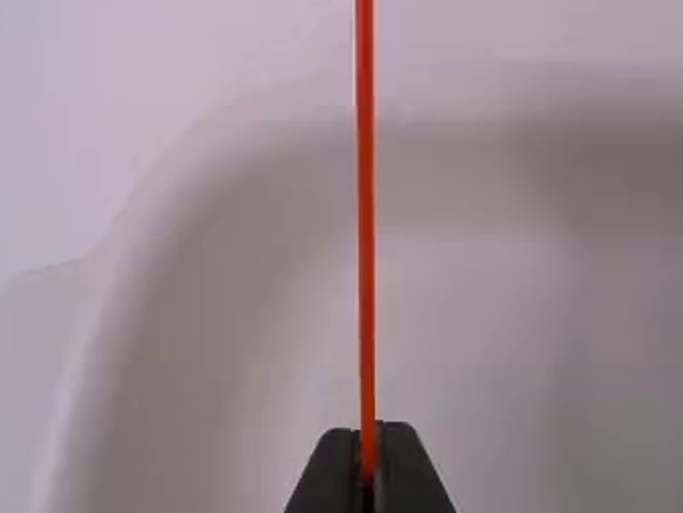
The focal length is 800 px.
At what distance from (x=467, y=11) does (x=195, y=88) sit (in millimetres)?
70

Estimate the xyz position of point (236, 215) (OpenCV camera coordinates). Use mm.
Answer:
(-20, -8, 154)

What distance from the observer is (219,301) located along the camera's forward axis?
161mm

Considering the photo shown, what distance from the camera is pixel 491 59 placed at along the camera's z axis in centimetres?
17.0

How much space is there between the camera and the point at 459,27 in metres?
0.174

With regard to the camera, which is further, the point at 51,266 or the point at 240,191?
the point at 51,266

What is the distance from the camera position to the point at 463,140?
0.465 feet

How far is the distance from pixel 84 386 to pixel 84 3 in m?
0.120

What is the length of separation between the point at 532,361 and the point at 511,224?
0.089 feet

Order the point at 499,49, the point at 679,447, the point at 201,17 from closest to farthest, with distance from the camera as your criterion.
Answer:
the point at 679,447 < the point at 499,49 < the point at 201,17

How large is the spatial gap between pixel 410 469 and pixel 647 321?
3.29 inches

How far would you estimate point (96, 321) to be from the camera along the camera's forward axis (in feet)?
0.480

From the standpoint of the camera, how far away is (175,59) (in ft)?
0.663

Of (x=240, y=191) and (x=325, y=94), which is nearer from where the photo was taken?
(x=240, y=191)

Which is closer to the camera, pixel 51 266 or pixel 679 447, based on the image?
pixel 679 447

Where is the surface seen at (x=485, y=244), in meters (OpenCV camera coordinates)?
(0.029, -0.003, 0.161)

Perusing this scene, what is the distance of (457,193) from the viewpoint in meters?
0.157

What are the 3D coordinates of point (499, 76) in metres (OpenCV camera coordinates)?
(0.034, -0.039, 0.168)

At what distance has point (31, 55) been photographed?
221 millimetres

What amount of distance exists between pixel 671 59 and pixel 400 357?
3.21 inches

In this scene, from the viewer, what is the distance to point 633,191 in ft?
0.473

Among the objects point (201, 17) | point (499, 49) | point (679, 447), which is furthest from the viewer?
point (201, 17)

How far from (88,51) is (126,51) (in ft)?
0.042
